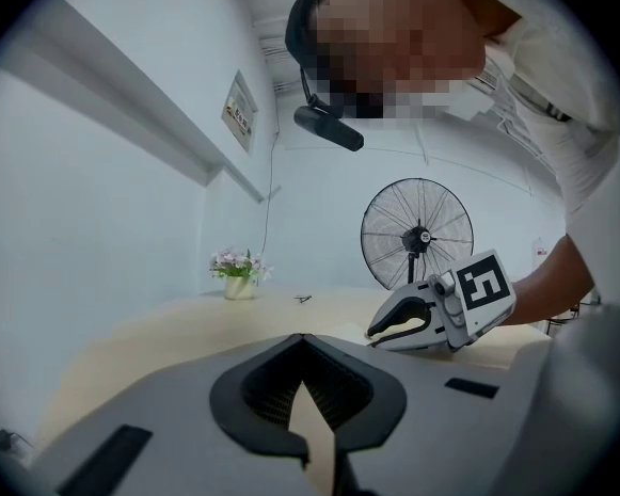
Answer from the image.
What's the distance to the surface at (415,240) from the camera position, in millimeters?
Around 952 mm.
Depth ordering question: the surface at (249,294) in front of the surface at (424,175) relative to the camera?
Yes.
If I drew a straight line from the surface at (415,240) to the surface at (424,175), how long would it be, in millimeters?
Around 1182 mm.
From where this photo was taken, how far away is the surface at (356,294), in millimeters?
Around 673 mm.
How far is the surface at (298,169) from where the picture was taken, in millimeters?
Around 1628 mm.
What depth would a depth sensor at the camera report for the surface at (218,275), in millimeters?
Around 510 mm.
